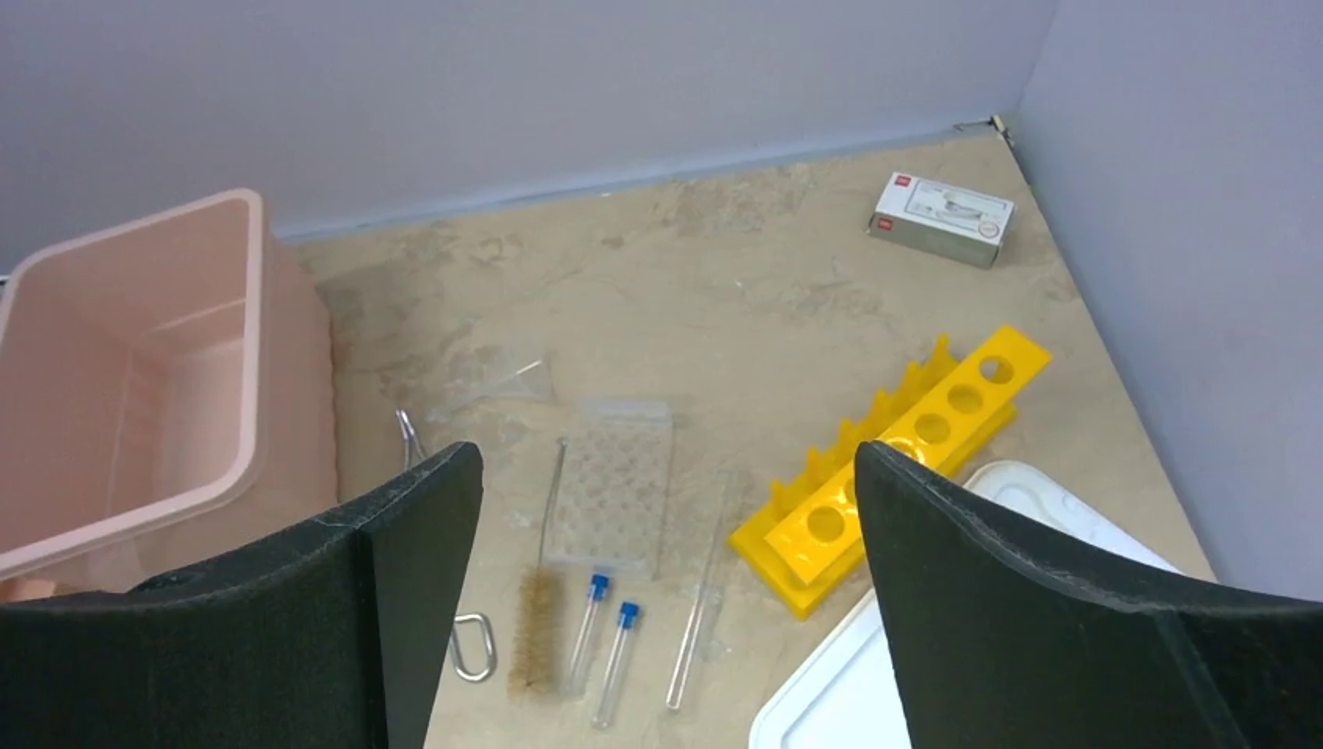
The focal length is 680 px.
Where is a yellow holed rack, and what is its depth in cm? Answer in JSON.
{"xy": [949, 409], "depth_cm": 44.1}
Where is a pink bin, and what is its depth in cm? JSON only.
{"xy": [167, 436], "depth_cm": 62.2}
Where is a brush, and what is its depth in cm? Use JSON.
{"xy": [539, 585], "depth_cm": 51.2}
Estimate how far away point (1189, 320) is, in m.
0.480
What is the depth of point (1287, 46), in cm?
37.7
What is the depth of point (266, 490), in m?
0.458
